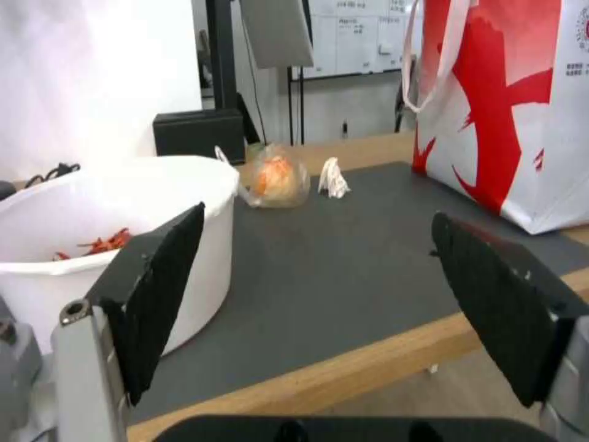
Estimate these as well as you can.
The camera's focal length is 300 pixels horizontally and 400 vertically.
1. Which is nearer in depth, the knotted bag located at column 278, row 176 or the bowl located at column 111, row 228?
The bowl.
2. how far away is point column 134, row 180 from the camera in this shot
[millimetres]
383 millimetres.
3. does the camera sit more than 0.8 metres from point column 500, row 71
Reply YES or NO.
NO.
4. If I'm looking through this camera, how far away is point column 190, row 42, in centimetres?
74.8 centimetres.
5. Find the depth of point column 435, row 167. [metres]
0.548 metres.
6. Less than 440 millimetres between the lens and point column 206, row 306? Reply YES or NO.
YES.
